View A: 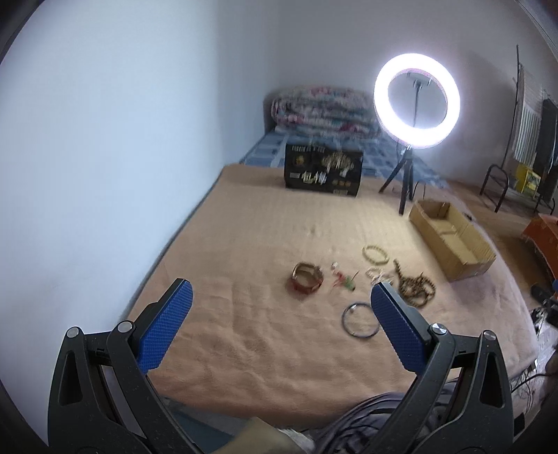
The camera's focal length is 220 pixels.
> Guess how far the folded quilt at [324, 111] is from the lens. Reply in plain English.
1.178 meters, roughly.
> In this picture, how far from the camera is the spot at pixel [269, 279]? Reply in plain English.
The spot at pixel [269, 279] sits about 0.393 meters away.
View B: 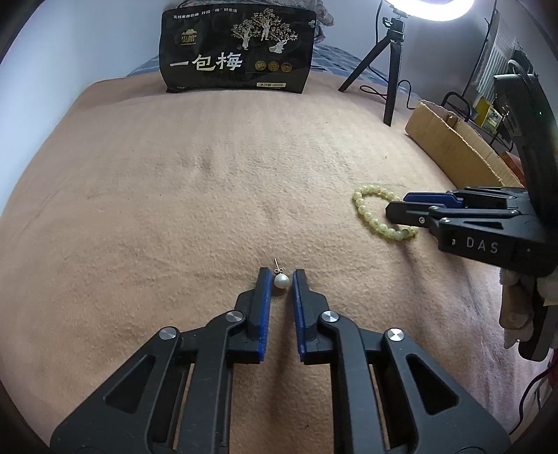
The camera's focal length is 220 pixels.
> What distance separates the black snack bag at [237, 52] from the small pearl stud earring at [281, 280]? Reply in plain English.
Straight line: 0.316 meters.
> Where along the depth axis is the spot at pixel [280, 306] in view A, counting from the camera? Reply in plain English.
The depth is 0.348 meters.
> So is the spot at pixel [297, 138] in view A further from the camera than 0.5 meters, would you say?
Yes.
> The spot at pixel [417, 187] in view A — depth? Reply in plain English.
I'd say 0.721 meters.
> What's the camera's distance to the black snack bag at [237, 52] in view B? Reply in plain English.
About 0.243 meters from the camera.
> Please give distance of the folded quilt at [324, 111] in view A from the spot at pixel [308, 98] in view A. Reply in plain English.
roughly 0.128 meters
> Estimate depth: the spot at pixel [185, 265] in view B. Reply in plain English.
Somewhere near 0.119 meters.
